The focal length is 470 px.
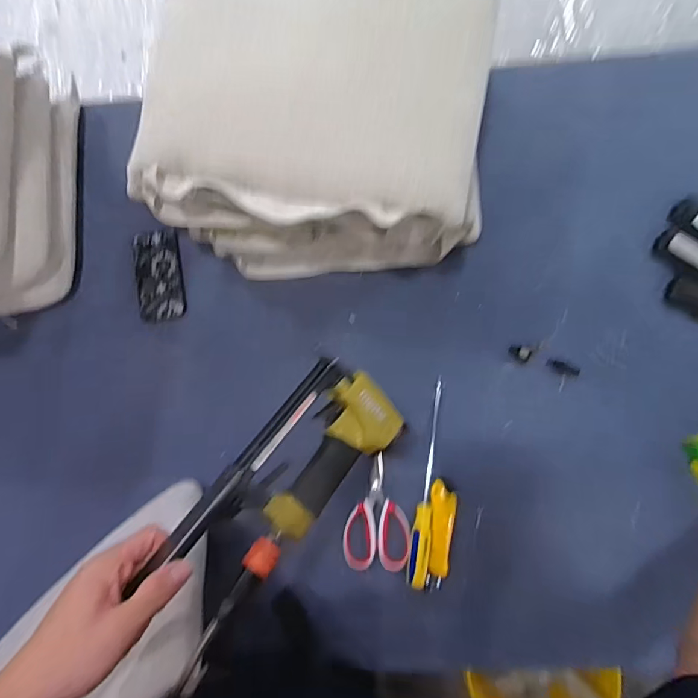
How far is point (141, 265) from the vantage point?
0.82m

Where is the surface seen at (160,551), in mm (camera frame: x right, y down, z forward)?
(-158, 170, 392)

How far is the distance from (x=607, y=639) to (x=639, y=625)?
50 millimetres

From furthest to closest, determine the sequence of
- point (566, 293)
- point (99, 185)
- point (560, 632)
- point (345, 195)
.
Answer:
point (99, 185) → point (566, 293) → point (560, 632) → point (345, 195)

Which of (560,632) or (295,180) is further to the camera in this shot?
(560,632)

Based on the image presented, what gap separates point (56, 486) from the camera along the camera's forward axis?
0.78 m

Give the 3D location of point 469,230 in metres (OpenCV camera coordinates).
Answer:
(0.190, -0.188, 0.739)

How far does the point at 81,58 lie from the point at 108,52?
0.210 feet

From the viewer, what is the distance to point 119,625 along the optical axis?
1.101 ft

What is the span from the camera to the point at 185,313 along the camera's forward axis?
80.1 centimetres

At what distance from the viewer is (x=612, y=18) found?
1.03 metres

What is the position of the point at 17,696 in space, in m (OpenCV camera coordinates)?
(-0.215, 0.226, 0.304)

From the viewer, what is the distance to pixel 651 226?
2.507ft

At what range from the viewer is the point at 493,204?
0.78 metres

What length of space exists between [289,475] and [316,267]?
43.3 centimetres

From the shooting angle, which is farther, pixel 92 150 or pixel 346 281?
pixel 92 150

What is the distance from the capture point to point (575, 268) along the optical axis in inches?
29.88

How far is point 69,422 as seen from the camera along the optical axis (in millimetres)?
779

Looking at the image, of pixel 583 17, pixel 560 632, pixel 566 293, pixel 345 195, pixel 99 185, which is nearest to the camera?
pixel 345 195

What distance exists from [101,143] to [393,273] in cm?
60.6

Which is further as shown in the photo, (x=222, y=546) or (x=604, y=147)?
(x=604, y=147)

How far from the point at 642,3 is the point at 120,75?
3.884 feet

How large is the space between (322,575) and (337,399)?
36.9 centimetres
